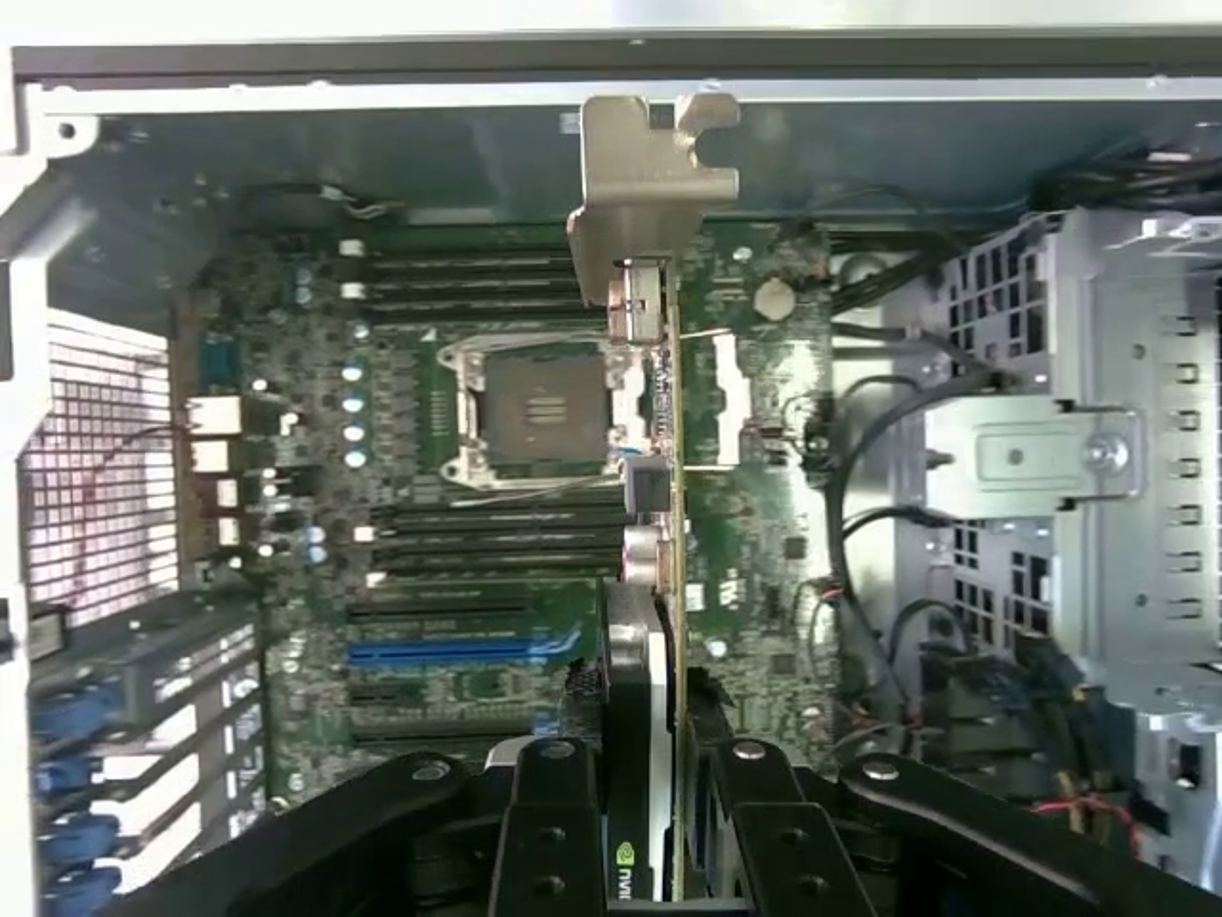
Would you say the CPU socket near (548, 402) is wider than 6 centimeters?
yep
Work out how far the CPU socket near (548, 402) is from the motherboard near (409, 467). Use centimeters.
7.4 centimeters
